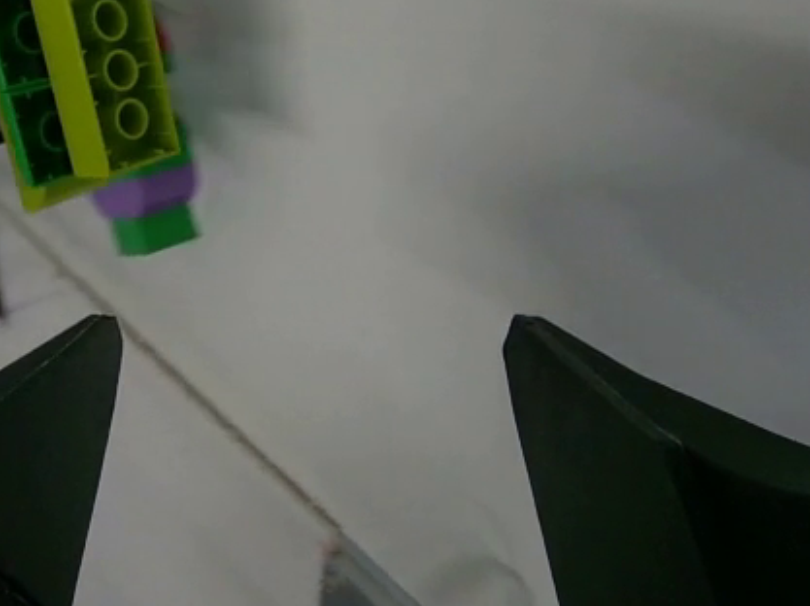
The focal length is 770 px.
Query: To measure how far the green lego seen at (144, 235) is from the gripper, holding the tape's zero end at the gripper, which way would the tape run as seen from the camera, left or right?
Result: left
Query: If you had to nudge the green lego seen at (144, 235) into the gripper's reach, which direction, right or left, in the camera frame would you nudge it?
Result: right
